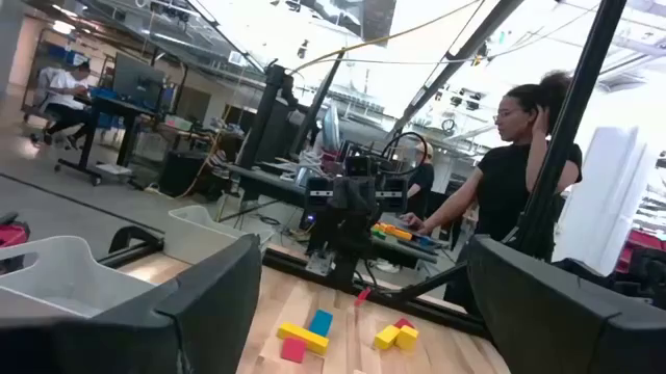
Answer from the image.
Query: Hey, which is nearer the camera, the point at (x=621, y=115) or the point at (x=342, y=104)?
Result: It's the point at (x=621, y=115).
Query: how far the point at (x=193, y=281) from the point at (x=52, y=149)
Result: Approximately 5.83 m.
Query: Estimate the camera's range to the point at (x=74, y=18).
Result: I'd estimate 4.46 m.
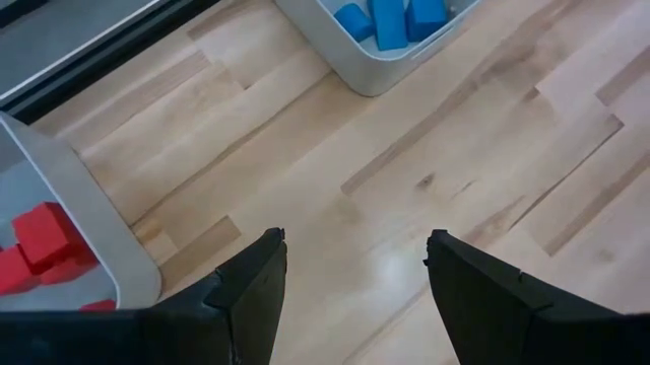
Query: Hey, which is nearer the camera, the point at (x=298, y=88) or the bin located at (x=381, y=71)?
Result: It's the bin located at (x=381, y=71).
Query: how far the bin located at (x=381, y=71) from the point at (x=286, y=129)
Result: Approximately 0.10 m.
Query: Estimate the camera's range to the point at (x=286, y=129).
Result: I'd estimate 0.32 m.
